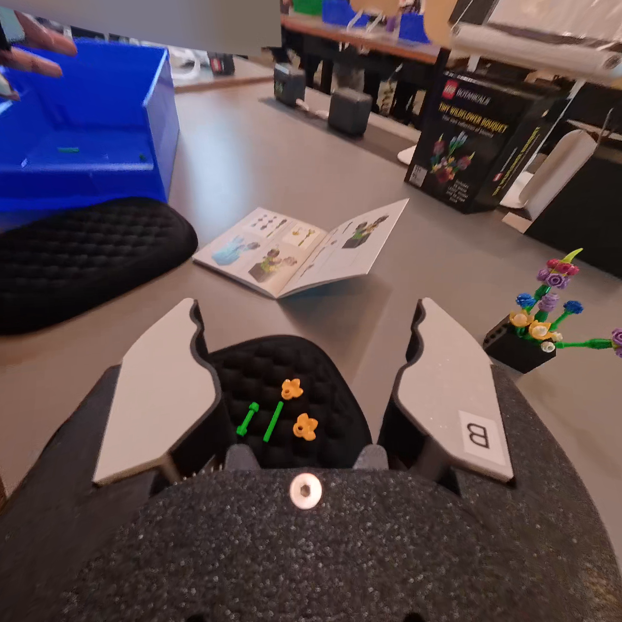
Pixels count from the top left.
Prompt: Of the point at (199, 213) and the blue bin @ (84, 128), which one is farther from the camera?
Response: blue bin @ (84, 128)

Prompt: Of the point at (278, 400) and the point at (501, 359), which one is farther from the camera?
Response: point at (501, 359)

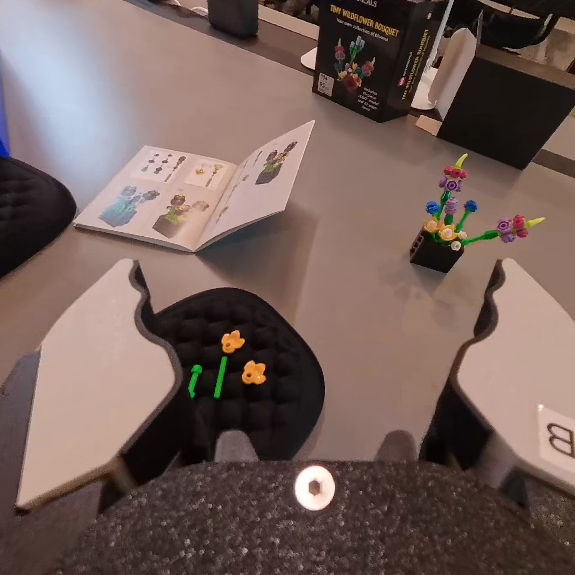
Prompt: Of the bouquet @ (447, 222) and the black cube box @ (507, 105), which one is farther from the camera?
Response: black cube box

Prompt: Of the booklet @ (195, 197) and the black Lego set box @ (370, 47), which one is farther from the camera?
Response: black Lego set box

